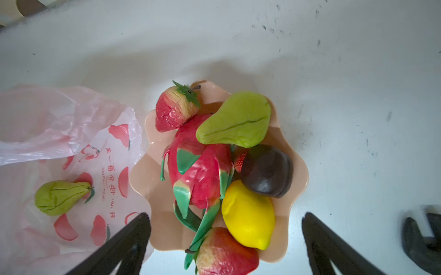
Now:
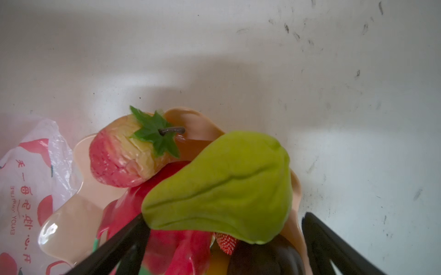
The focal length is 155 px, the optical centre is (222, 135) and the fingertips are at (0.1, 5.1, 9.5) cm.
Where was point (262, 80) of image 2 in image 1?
[253, 63]
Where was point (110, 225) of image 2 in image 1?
[169, 148]
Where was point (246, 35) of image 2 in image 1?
[239, 38]
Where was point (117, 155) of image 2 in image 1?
[170, 101]
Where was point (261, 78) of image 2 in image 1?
[252, 62]
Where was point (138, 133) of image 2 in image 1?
[178, 90]
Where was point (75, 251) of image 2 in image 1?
[146, 191]
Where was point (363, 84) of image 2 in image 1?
[324, 48]
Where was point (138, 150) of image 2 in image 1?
[179, 97]
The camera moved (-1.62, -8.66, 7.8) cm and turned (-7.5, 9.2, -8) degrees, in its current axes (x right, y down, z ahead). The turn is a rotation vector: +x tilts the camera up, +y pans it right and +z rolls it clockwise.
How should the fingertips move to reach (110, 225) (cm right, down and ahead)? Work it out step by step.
In image 1: (169, 148)
Lens distortion: small
Without the rotation = (169, 148) rotated by (7.5, -9.2, 8) degrees = (139, 118)
Shift in y = 118 - 225 = -107 px
Pixels from centre = 118 - 135 = -17 px
Depth = (focal length * move down - pixels from centre * move ahead) / shift = (155 * (-8.66) - (-17) * 7.8) / (-107) = (-1342.3 - (-132.6)) / (-107) = -1209.7 / (-107) = 11.3 cm
Right of the camera ~ -8.2 cm
Down from the camera ~ 6.1 cm
Offset = (right, down, depth) - fingertips = (-8.2, 6.1, 11.3) - (0.1, 5.1, 9.5) = (-8.3, 1.0, 1.8) cm
Would the fingertips close on that exact spot? no
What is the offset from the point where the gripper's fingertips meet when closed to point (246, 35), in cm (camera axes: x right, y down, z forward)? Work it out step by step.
In image 1: (239, 38)
Lens distortion: small, but non-square pixels can throw off triangulation
Depth ~ 18.0 cm
Right of the camera ~ 2.9 cm
Down from the camera ~ -10.9 cm
Offset = (right, down, depth) - fingertips = (2.9, -10.9, 18.0) - (0.1, 5.1, 9.5) = (2.8, -16.0, 8.5) cm
Would the fingertips close on that exact spot? no
